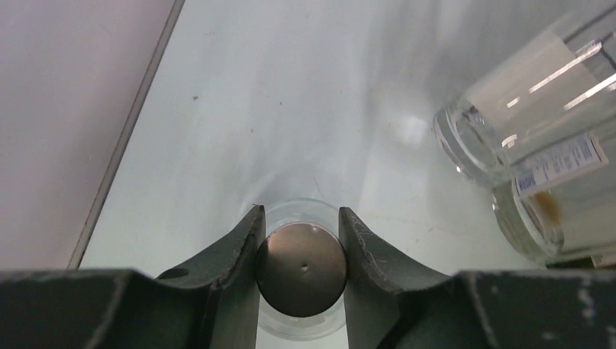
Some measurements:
Pixel (383, 33) sits 38.6 cm from the camera.
Pixel (244, 65) sits 38.7 cm from the camera.
Pixel (442, 94) sits 36.7 cm from the camera.
Pixel (575, 246) sits 26.7 cm from the camera.
Pixel (488, 43) sits 37.7 cm from the camera.
